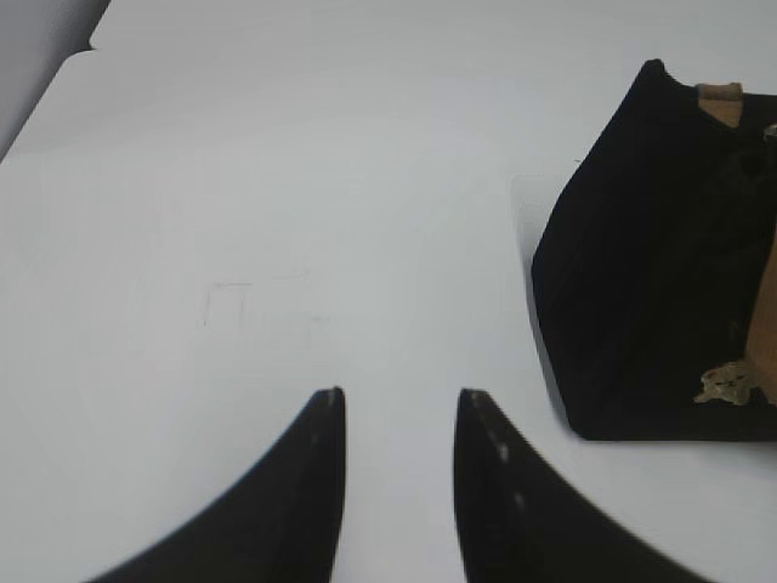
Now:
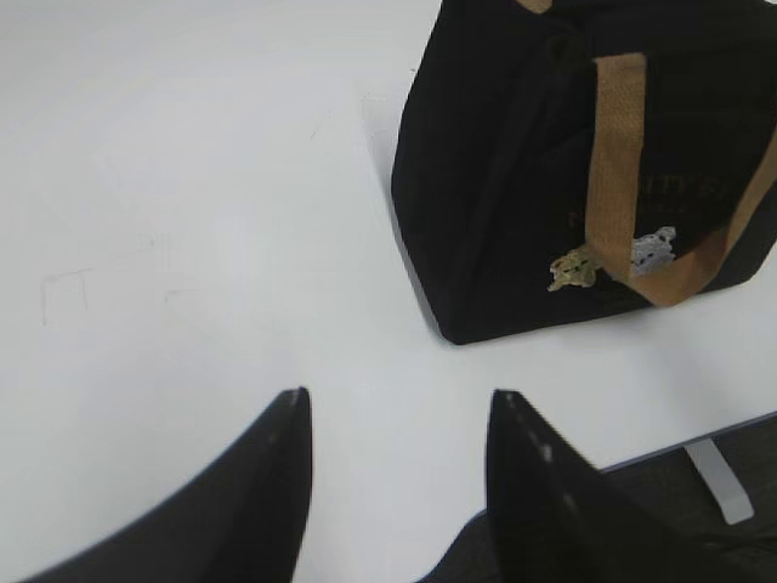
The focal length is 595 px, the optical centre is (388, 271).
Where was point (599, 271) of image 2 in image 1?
[754, 390]
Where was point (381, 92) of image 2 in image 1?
[534, 177]
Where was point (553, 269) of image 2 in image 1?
[704, 378]
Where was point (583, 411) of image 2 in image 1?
[716, 539]
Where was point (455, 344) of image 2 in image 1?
[584, 438]
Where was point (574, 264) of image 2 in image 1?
[729, 378]
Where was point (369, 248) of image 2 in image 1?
[503, 324]
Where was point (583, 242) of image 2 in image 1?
[742, 356]
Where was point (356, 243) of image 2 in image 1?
[491, 317]
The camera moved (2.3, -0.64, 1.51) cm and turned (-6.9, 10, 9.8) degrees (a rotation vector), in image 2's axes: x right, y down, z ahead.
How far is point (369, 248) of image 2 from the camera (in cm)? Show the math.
In image 1: (503, 324)
Lens distortion: small
Without the rotation = (503, 324) rotated by (6.9, -10, -9.8) degrees = (399, 241)
Disparity in x = 399 - 369 = 30 px
Pixels from centre = 399 - 388 = 11 px
Depth = (focal length * move right - pixels from centre * move ahead) / disparity = (595 * 2.3 - 11 * 1.51) / 30 = (1368.5 - 16.61) / 30 = 1351.89 / 30 = 45.1 cm
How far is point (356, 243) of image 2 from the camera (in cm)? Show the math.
In image 1: (491, 317)
Lens distortion: small
Without the rotation = (491, 317) rotated by (6.9, -10, -9.8) degrees = (387, 236)
Disparity in x = 387 - 356 = 31 px
Pixels from centre = 387 - 388 = -1 px
Depth = (focal length * move right - pixels from centre * move ahead) / disparity = (595 * 2.3 - (-1) * 1.51) / 31 = (1368.5 - (-1.51)) / 31 = 1370.01 / 31 = 44.2 cm
